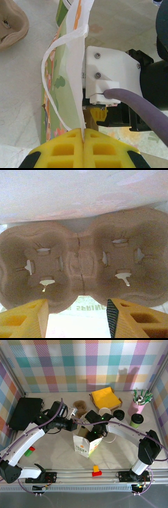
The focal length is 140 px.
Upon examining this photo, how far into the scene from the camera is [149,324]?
0.060 metres

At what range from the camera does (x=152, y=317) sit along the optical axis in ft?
0.221

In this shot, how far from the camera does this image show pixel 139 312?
0.072 metres

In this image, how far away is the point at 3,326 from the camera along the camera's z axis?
0.057m

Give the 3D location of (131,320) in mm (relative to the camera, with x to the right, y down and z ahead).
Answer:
(21, 30, 64)

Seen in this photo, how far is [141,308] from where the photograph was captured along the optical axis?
0.075 m

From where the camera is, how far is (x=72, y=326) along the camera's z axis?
0.224 m

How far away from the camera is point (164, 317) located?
2.62 inches

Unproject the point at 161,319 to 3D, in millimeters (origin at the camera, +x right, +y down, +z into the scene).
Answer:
(35, 30, 65)

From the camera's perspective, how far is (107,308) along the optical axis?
0.092 meters

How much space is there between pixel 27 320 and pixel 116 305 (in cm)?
4.8

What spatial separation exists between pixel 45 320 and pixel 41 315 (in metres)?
0.011

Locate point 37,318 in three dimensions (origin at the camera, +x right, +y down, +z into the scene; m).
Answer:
(-0.024, 0.033, 0.068)

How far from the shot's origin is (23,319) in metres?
0.068

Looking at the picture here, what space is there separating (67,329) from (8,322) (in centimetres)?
18.2
